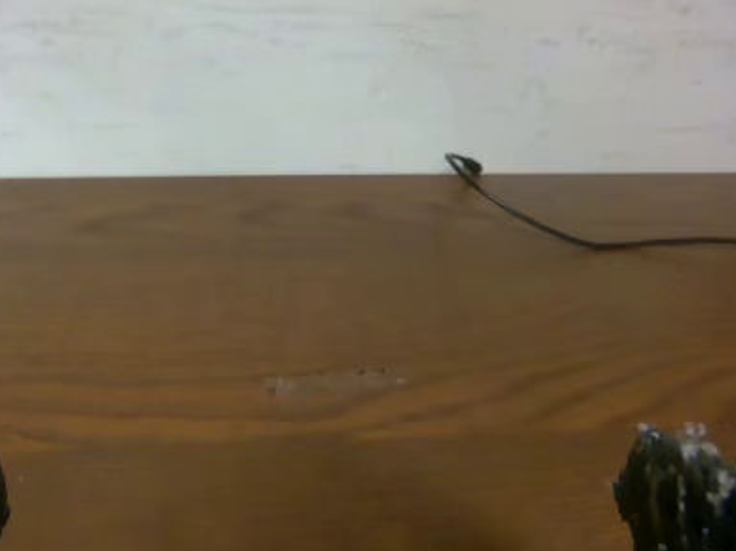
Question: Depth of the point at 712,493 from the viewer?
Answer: Around 8.1 cm.

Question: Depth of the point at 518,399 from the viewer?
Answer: Around 36.4 cm.

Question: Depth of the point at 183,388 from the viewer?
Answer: Around 34.6 cm.

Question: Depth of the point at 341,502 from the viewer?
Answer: Around 29.2 cm.

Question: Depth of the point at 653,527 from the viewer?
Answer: Around 9.2 cm.

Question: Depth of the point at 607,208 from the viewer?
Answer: Around 59.9 cm.

